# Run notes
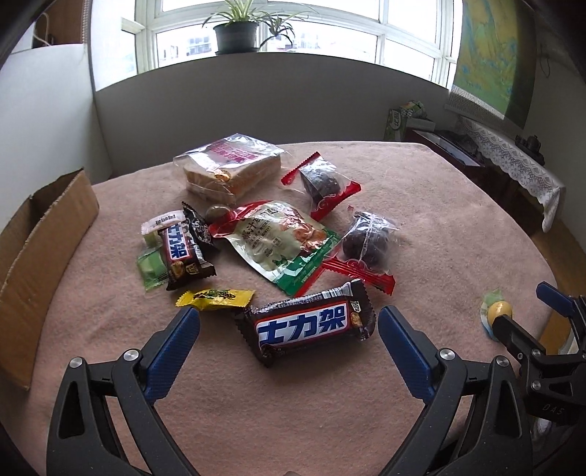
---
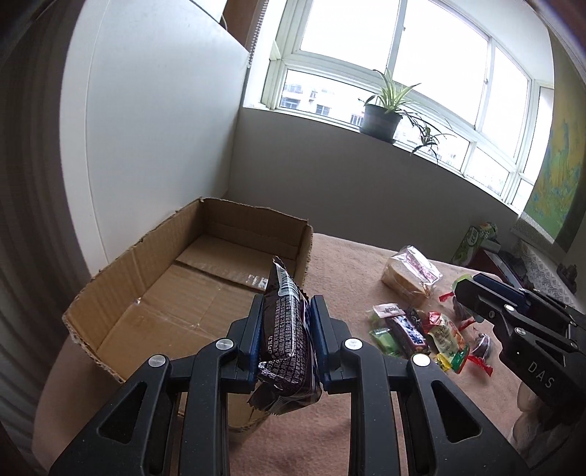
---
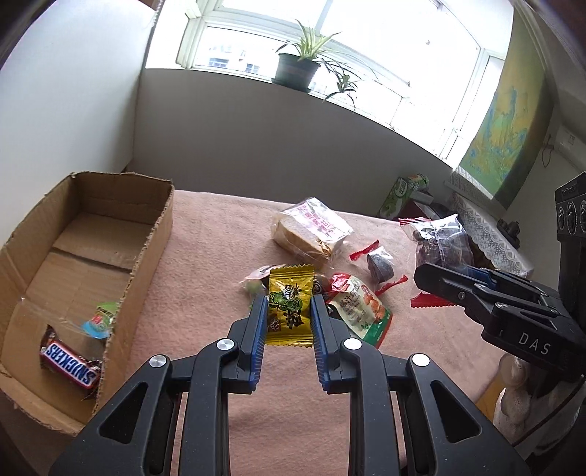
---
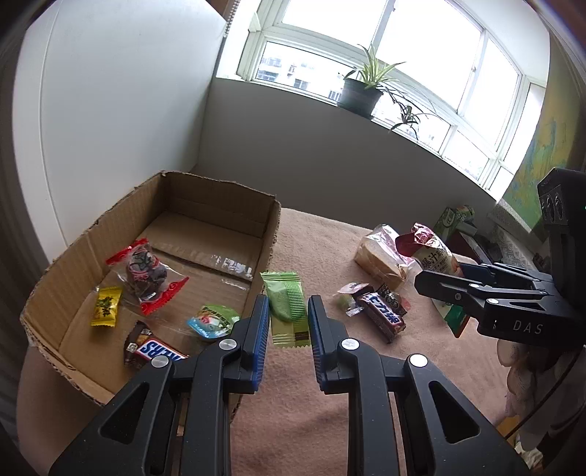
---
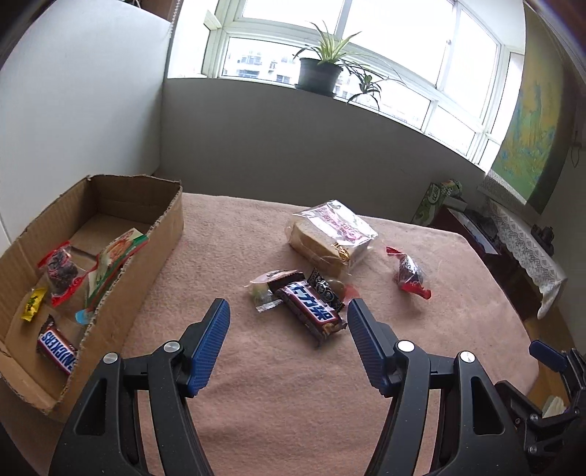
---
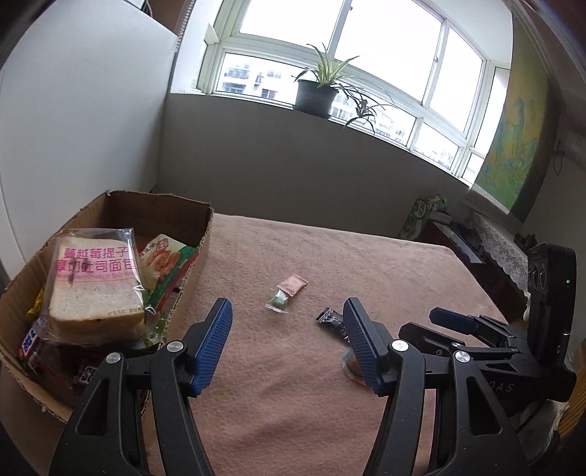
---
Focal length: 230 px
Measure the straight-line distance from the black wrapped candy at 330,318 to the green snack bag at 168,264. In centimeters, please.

Estimated: 17.7 centimeters.

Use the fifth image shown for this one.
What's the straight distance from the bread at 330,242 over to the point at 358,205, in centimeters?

The distance is about 70.4 centimeters.

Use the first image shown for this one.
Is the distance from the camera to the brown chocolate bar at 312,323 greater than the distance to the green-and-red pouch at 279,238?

No.

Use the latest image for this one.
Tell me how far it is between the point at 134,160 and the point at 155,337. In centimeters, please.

It's about 51.6 centimeters.

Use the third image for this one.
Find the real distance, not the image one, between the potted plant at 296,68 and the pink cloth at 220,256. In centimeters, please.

I get 66.3 centimeters.

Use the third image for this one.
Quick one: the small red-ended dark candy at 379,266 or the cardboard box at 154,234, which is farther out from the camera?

That would be the small red-ended dark candy.

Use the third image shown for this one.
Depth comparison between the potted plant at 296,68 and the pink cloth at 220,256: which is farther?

The potted plant is the more distant one.

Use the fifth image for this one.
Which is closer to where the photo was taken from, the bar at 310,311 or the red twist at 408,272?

The bar sits closer.

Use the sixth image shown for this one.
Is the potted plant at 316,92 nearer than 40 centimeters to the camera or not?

No.

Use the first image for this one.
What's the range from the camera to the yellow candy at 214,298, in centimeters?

Looks like 13.0 centimeters.

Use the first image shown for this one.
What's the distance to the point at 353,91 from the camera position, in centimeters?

Its depth is about 68.3 centimeters.

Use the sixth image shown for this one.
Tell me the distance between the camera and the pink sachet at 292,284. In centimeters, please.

I'd estimate 26.7 centimeters.

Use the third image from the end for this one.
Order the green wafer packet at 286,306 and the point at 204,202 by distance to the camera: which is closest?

The green wafer packet at 286,306 sits closer.

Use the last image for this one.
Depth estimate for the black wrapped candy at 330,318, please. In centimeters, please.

Estimated at 24.0 centimeters.

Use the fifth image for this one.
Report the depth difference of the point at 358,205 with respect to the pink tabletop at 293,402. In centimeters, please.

Close to 75.5 centimeters.

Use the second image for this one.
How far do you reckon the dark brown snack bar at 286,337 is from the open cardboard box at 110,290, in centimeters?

About 17.8 centimeters.

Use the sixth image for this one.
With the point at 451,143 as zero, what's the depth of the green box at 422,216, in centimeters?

Looks like -67.5 centimeters.

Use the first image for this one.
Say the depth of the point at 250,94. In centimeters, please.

The camera is 60.9 centimeters from the point at 250,94.

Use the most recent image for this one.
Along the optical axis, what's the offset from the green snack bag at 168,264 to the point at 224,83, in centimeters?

95.1 centimeters behind.

